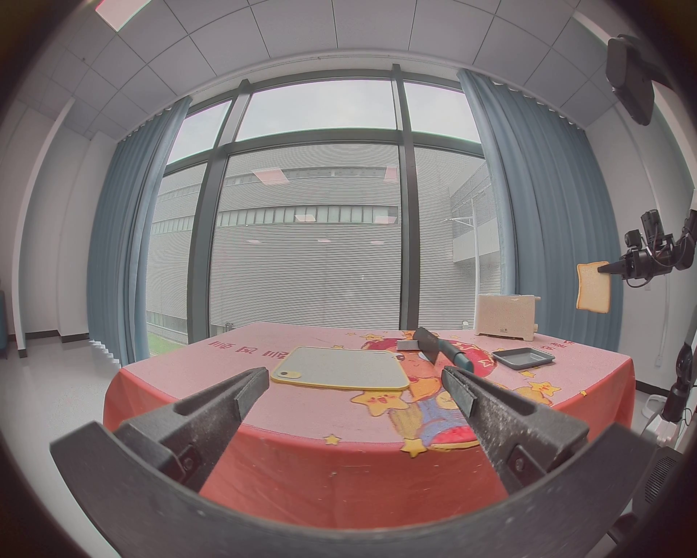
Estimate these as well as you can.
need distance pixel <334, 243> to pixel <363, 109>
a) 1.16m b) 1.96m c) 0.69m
a) 1.16m
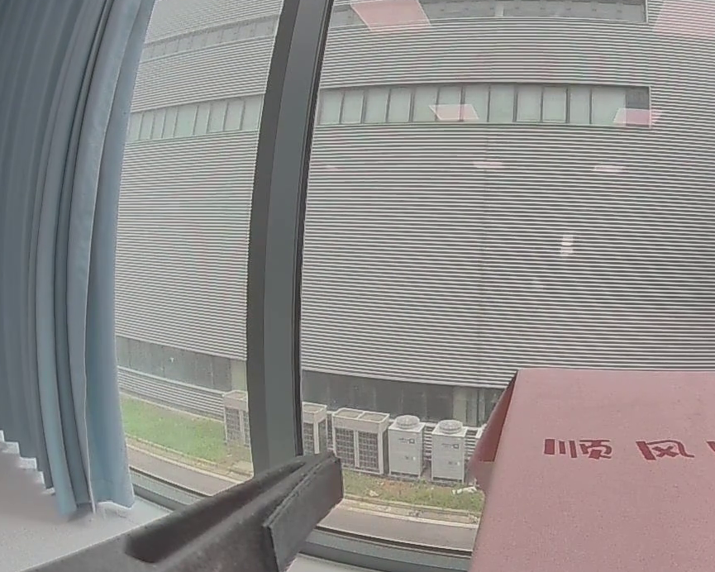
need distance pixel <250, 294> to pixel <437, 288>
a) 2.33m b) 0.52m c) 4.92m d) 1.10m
b) 0.52m
